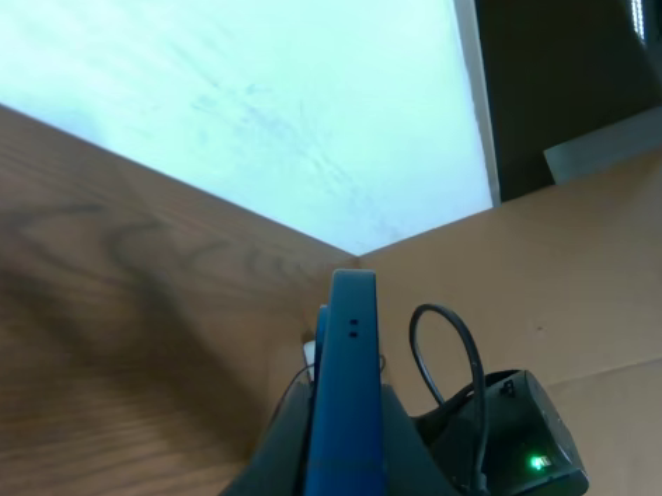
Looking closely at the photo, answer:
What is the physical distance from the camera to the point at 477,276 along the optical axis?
1.023 m

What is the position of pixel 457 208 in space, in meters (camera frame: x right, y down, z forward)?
(0.275, -0.086, 0.973)

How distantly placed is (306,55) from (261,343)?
375mm

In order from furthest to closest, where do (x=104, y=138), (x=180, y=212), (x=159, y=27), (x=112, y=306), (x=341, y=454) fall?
1. (x=180, y=212)
2. (x=104, y=138)
3. (x=112, y=306)
4. (x=159, y=27)
5. (x=341, y=454)

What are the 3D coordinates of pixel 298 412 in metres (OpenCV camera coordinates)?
(-0.006, 0.028, 0.078)

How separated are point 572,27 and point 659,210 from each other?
50.2cm

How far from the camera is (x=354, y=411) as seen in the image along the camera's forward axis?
0.075m

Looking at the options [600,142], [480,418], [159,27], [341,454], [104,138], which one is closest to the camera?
[341,454]

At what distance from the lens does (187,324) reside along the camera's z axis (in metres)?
0.491

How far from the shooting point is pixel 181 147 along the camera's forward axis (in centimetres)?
49.7

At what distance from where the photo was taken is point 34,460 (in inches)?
11.99

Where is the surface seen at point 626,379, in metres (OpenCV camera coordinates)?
(0.586, 0.260, 0.873)

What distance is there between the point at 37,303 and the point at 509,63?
0.616 meters

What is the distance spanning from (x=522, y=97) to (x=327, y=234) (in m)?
0.433

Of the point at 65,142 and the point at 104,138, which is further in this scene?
the point at 104,138

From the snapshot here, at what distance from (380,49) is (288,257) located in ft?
1.418

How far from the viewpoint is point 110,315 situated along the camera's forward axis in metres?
0.402

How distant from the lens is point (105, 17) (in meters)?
0.322

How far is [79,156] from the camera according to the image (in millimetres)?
430

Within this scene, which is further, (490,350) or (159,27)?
(490,350)

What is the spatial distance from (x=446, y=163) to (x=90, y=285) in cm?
53.8

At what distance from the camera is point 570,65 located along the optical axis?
26.66 inches

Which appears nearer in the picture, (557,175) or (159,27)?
(159,27)
